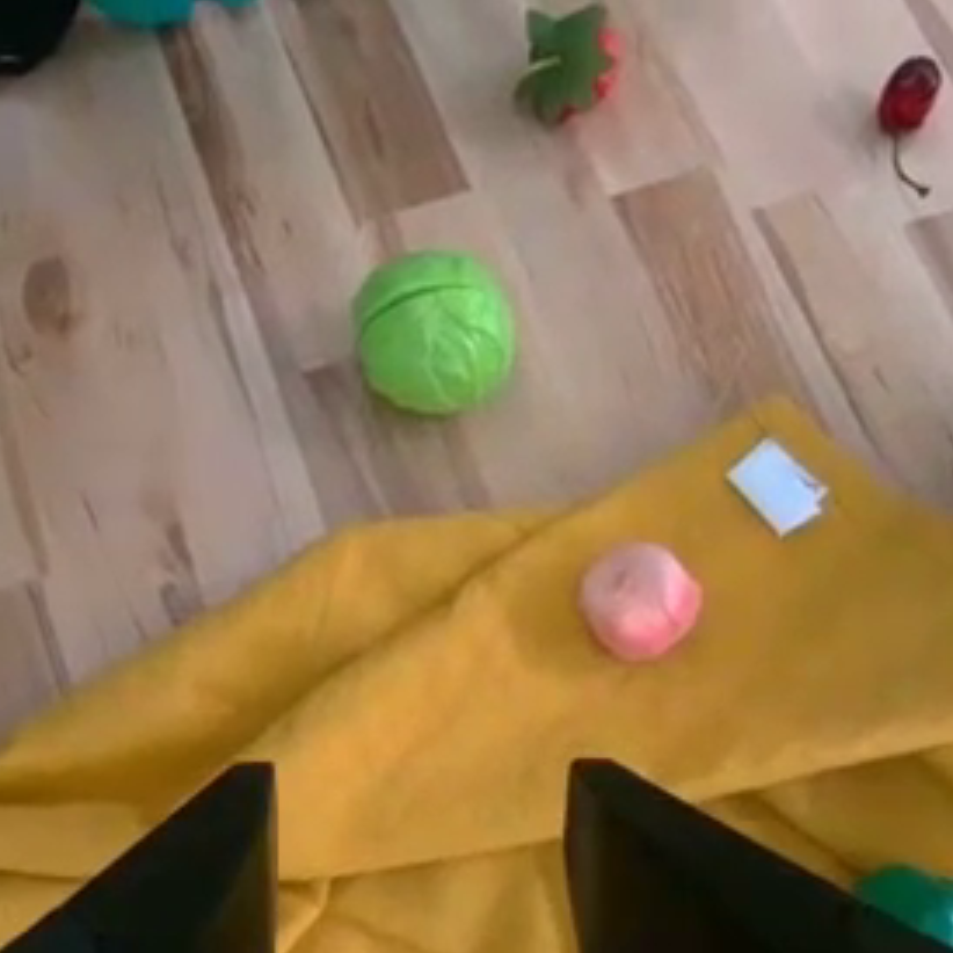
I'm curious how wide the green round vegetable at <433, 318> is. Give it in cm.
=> 4.8 centimetres, roughly.
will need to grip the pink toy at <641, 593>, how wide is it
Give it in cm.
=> About 3.1 centimetres.
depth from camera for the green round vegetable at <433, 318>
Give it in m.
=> Roughly 0.340 metres.
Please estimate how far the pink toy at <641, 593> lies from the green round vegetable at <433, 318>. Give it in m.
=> About 0.103 metres apart.
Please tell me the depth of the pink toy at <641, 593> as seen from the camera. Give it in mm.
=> The camera is 313 millimetres from the pink toy at <641, 593>.
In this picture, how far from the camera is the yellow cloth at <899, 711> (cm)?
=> 30.6 centimetres or so.
